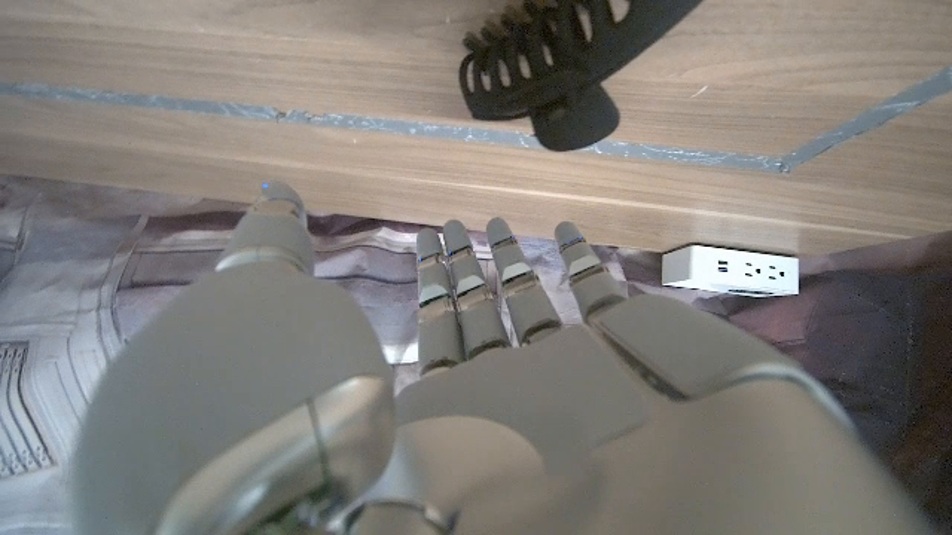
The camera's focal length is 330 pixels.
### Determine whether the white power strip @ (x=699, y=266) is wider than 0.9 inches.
Yep

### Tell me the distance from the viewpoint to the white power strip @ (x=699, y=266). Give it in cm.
Approx. 43.7 centimeters

